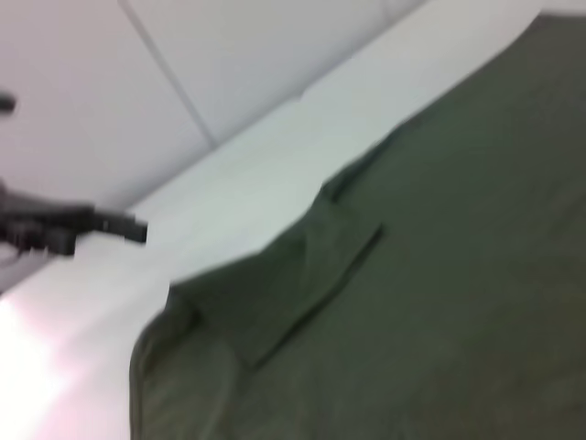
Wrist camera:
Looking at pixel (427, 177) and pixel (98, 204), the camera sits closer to pixel (427, 177).
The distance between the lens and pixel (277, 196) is 68.8 cm.
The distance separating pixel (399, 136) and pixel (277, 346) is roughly 32.0 cm.
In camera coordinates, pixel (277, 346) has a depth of 46.8 cm.
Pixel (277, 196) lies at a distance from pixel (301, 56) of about 36.0 cm.
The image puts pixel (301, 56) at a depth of 94.5 cm.
